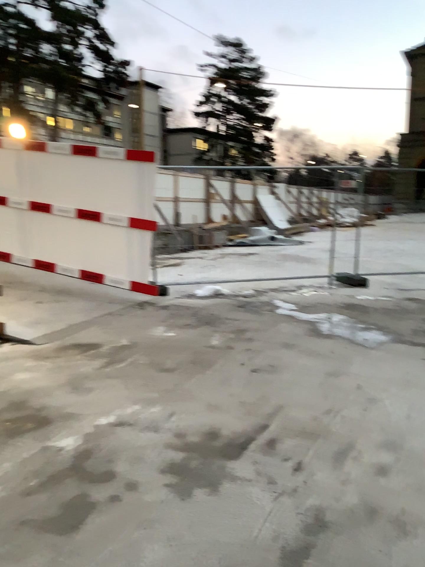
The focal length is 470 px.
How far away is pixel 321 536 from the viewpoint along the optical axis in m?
2.09

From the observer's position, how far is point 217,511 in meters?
2.23

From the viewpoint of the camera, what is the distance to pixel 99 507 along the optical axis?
88.7 inches

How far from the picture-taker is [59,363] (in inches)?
164

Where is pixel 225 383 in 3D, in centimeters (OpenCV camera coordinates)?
(11, 85, 378)

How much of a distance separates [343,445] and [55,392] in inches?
83.1

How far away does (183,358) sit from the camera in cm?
429

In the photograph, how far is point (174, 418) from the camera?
3172 mm

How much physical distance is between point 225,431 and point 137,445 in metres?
0.57

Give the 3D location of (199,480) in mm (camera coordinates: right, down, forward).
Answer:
(-65, 1072, 2479)

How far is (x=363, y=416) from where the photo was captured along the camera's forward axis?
320 cm

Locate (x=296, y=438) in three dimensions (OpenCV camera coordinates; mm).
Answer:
(528, 1000, 2918)

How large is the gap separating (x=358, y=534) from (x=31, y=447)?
6.08 feet

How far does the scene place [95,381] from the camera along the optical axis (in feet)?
12.4

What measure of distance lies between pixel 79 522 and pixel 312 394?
1971 mm

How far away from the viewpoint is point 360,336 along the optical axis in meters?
4.86
